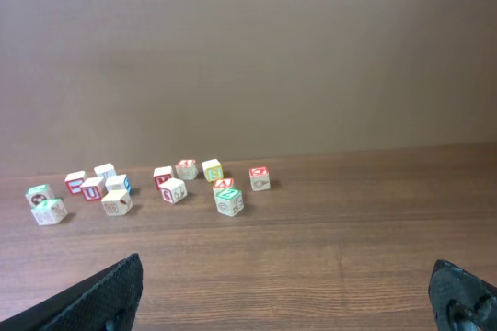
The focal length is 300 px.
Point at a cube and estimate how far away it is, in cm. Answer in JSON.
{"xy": [116, 201], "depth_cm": 46.5}
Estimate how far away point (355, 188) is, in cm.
49.4
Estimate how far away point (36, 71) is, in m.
0.559
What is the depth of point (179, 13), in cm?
51.5
